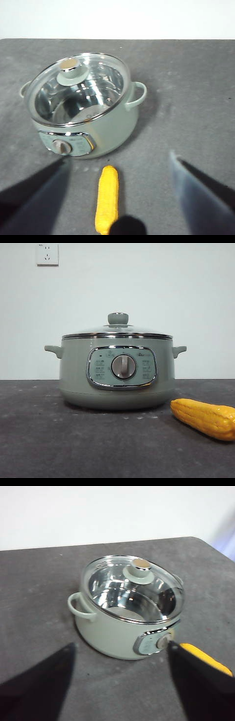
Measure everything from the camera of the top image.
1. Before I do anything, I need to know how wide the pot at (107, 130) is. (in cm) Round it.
About 23 cm
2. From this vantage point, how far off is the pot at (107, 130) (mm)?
About 441 mm
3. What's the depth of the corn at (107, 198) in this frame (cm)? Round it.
About 41 cm
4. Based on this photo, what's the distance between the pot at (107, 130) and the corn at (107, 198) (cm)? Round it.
About 13 cm
